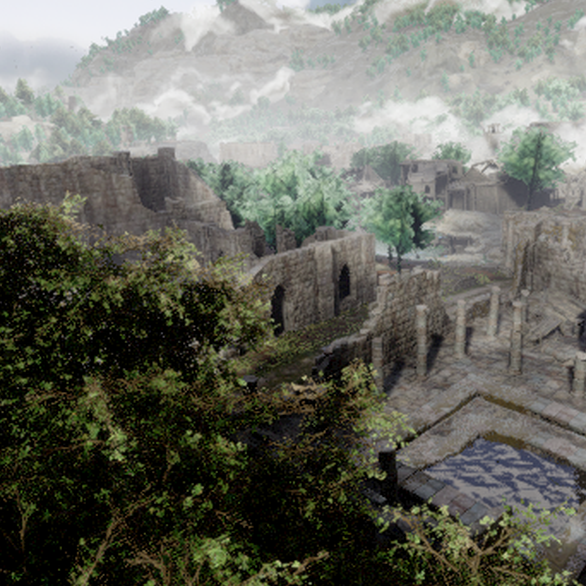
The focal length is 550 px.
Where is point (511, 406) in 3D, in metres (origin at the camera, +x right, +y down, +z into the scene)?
(10.29, 5.36, 24.23)

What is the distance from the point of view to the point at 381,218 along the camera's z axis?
5010 cm

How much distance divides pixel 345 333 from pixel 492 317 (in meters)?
11.8

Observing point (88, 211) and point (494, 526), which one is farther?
point (88, 211)

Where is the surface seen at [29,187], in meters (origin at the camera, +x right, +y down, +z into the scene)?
(-20.08, -8.13, 47.88)

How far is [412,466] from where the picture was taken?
21371 mm

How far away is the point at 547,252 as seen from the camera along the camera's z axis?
36995mm

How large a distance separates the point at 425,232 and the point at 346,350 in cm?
2668

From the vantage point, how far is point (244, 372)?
3539 cm

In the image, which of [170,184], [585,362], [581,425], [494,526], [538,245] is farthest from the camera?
[170,184]

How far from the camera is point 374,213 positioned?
49.9 metres

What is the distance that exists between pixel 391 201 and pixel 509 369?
25622 millimetres

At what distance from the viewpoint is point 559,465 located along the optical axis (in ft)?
66.5

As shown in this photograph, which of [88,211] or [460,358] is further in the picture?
[88,211]

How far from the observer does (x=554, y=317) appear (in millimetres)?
34363

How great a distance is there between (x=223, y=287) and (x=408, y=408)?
13634 mm

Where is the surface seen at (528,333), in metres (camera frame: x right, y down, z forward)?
(14.58, 2.46, 31.89)

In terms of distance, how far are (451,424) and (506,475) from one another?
428cm

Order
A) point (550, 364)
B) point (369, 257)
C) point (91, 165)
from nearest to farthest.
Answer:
point (550, 364) → point (369, 257) → point (91, 165)

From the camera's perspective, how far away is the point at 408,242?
4760 cm

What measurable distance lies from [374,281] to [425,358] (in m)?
18.7

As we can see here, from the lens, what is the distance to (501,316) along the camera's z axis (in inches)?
1412

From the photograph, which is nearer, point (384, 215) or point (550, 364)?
point (550, 364)
